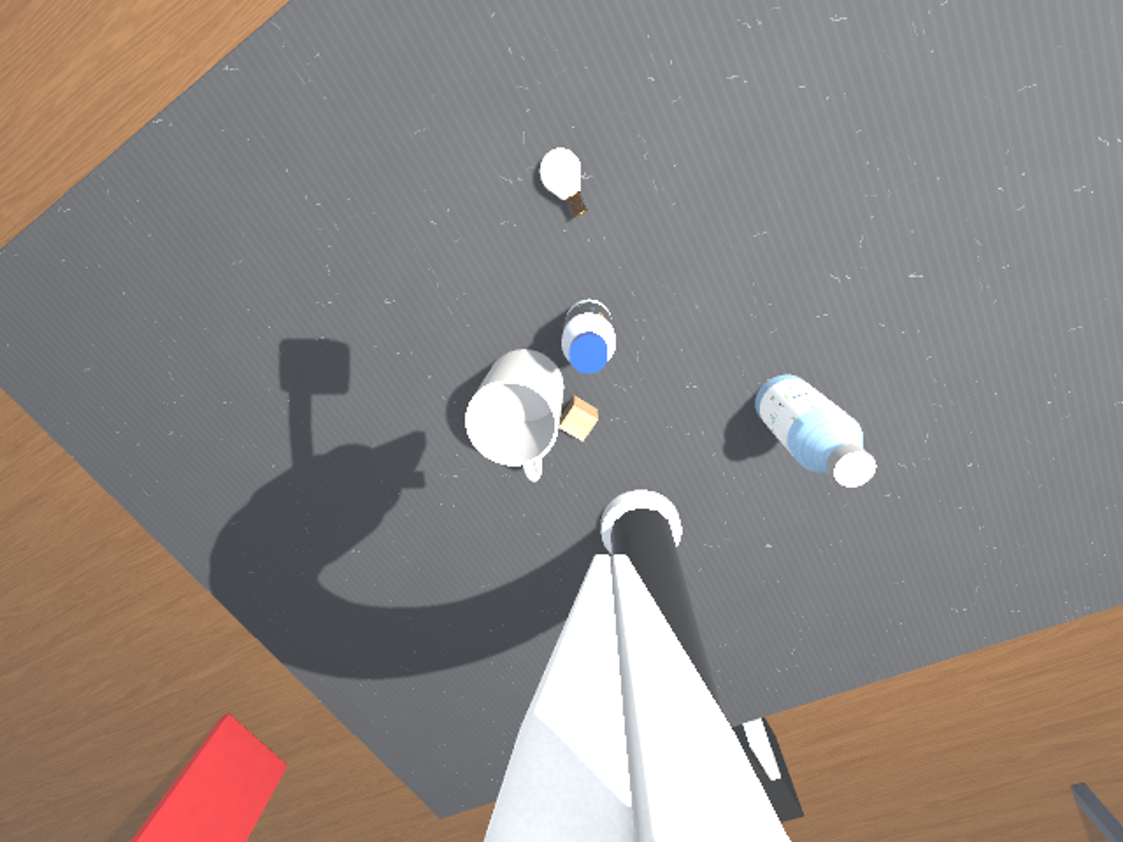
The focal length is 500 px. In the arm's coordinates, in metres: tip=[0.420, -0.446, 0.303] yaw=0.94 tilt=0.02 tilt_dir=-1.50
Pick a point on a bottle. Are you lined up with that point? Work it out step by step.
Bottle: at (588, 335)
Going straight down, the gripper lands at: (596, 343)
Gap right in the image ≈ -0.006 m
Gap up in the image ≈ 0.005 m
Image right, in the arm's axes = (cos(yaw), sin(yaw)) = (cos(0.94), sin(0.94)) = (0.590, 0.808)
Image up, in the arm's axes = (-sin(yaw), cos(yaw)) = (-0.808, 0.590)
Move = gap right × image right + gap up × image up = -0.006 × (0.590, 0.808) + 0.005 × (-0.808, 0.590) = (-0.008, -0.002) m
Target = tip + move = (0.420, -0.446) + (-0.008, -0.002) = (0.412, -0.448) m
Distance to move = √((-0.008)² + (-0.002)²) = 0.008 m
Lined up (within 0.02 m)? 0.008 < 0.02, so yes
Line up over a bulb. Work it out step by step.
Bulb: at (564, 178)
Going straight down, the gripper lands at: (596, 343)
Gap right in the image ≈ -0.029 m
Gap up in the image ≈ 0.118 m
Image right, in the arm's axes = (cos(yaw), sin(yaw)) = (cos(0.94), sin(0.94)) = (0.590, 0.808)
Image up, in the arm's axes = (-sin(yaw), cos(yaw)) = (-0.808, 0.590)
Move = gap right × image right + gap up × image up = -0.029 × (0.590, 0.808) + 0.118 × (-0.808, 0.590) = (-0.112, 0.046) m
Target = tip + move = (0.420, -0.446) + (-0.112, 0.046) = (0.308, -0.400) m
Distance to move = √((-0.112)² + 0.046²) = 0.121 m
Already lined up (within 0.02 m)? 0.121 ≥ 0.02, so no
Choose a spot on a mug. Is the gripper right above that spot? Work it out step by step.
Mug: at (516, 411)
Going straight down, the gripper lands at: (596, 343)
Gap right in the image ≈ -0.080 m
Gap up in the image ≈ -0.103 m
Image right, in the arm's axes = (cos(yaw), sin(yaw)) = (cos(0.94), sin(0.94)) = (0.590, 0.808)
Image up, in the arm's axes = (-sin(yaw), cos(yaw)) = (-0.808, 0.590)
Move = gap right × image right + gap up × image up = -0.080 × (0.590, 0.808) + (-0.103) × (-0.808, 0.590) = (0.036, -0.125) m
Target = tip + move = (0.420, -0.446) + (0.036, -0.125) = (0.456, -0.571) m
Distance to move = √(0.036² + (-0.125)²) = 0.130 m
Lined up (within 0.02 m)? 0.130 ≥ 0.02, so no
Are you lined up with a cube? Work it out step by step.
Cube: at (578, 418)
Going straight down, the gripper lands at: (596, 343)
Gap right in the image ≈ -0.014 m
Gap up in the image ≈ -0.099 m
Image right, in the arm's axes = (cos(yaw), sin(yaw)) = (cos(0.94), sin(0.94)) = (0.590, 0.808)
Image up, in the arm's axes = (-sin(yaw), cos(yaw)) = (-0.808, 0.590)
Move = gap right × image right + gap up × image up = -0.014 × (0.590, 0.808) + (-0.099) × (-0.808, 0.590) = (0.072, -0.070) m
Target = tip + move = (0.420, -0.446) + (0.072, -0.070) = (0.492, -0.516) m
Distance to move = √(0.072² + (-0.070)²) = 0.100 m
Lined up (within 0.02 m)? 0.100 ≥ 0.02, so no
